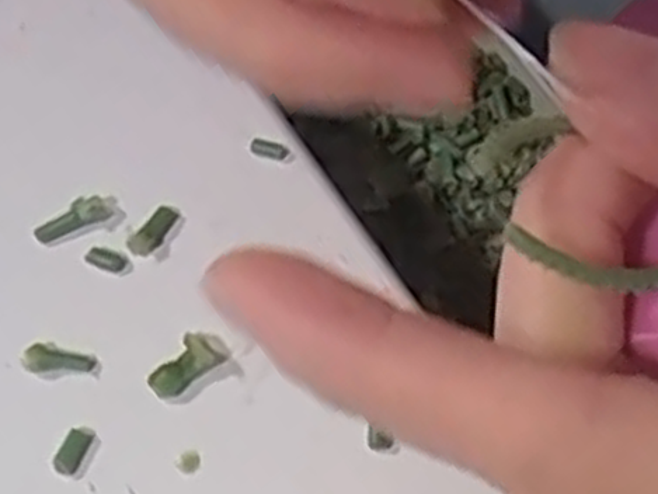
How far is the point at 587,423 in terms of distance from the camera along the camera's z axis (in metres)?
0.10

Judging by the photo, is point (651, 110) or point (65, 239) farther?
point (65, 239)

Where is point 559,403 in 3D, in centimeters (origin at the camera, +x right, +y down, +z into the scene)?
(2.2, 1.5, 10.1)

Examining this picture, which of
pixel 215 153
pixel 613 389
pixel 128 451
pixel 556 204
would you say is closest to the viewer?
pixel 613 389

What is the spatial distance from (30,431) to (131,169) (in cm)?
5.1

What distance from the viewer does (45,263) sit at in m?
0.19

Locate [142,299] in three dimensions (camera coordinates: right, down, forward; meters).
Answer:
(-0.033, 0.009, 0.186)

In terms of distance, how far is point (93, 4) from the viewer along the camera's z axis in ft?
0.69

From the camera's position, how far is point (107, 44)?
0.676ft

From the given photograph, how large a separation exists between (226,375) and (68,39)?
7.5 cm

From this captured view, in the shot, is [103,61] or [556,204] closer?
[556,204]

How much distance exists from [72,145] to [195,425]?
5.9cm

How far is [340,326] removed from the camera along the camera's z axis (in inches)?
4.29

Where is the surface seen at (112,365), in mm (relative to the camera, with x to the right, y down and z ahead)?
(-37, 20, 180)

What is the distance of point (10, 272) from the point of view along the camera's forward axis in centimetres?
18.6

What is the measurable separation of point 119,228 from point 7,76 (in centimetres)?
4.0

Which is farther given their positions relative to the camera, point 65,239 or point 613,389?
point 65,239

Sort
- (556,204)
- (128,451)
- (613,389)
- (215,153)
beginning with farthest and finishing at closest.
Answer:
(215,153)
(128,451)
(556,204)
(613,389)

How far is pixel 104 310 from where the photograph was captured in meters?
0.18

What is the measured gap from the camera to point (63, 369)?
0.583ft

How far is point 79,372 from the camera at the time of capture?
0.18 metres
